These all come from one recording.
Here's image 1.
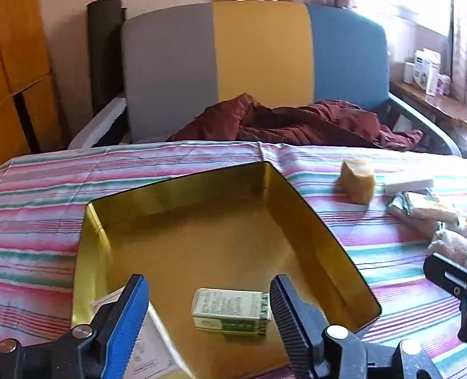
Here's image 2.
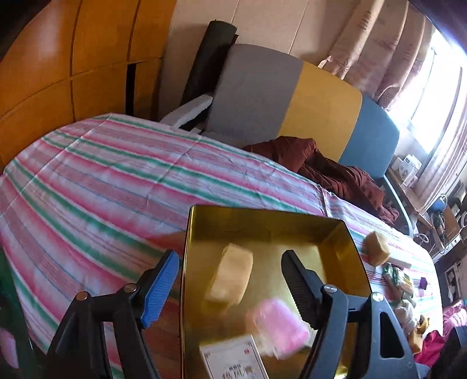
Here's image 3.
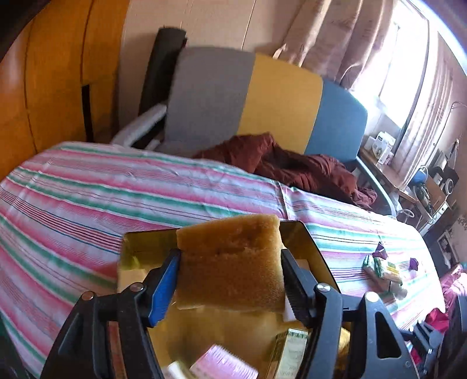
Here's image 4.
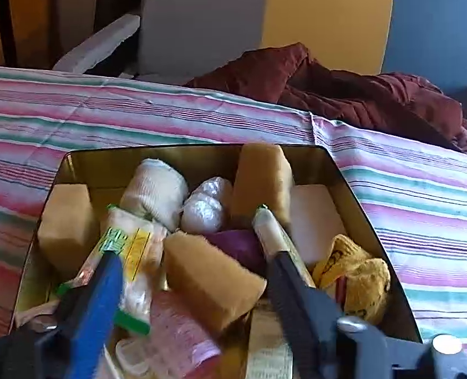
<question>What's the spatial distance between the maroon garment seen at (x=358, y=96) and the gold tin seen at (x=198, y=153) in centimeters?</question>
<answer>Estimated: 40.8 centimetres.</answer>
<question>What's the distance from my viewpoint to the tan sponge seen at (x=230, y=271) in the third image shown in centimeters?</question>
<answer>9.5 centimetres.</answer>
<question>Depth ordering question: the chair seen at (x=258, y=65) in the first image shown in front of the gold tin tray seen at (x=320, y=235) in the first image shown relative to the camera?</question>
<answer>nope</answer>
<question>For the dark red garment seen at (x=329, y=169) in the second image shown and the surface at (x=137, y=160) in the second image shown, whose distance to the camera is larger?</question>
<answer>That would be the dark red garment seen at (x=329, y=169) in the second image shown.</answer>
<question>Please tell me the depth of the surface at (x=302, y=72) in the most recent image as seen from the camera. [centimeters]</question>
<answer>It's about 63.5 centimetres away.</answer>
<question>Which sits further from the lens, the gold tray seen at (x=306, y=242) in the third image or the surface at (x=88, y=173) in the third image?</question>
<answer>That's the surface at (x=88, y=173) in the third image.</answer>
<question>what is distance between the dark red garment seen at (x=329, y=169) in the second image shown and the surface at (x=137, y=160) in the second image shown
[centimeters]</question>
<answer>Somewhere around 57.5 centimetres.</answer>
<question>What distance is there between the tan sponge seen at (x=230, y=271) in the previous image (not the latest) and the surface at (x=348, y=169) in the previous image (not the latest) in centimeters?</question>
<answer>113.7 centimetres or so.</answer>
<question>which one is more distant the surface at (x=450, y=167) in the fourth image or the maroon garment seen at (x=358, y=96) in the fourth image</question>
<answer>The maroon garment seen at (x=358, y=96) in the fourth image is farther.</answer>
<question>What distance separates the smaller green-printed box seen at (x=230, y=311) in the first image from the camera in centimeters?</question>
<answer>Close to 21.9 centimetres.</answer>
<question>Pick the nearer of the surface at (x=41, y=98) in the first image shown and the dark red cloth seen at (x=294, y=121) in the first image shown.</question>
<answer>The dark red cloth seen at (x=294, y=121) in the first image shown.</answer>
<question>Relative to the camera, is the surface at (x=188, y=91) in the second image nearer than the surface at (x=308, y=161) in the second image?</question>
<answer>nope</answer>
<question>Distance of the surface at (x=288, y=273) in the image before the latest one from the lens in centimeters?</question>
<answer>It's roughly 8.9 centimetres from the lens.</answer>
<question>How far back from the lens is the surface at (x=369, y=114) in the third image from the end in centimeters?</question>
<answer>66.8 centimetres or so.</answer>
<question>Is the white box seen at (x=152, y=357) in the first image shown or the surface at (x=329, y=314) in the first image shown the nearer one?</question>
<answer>The white box seen at (x=152, y=357) in the first image shown sits closer.</answer>
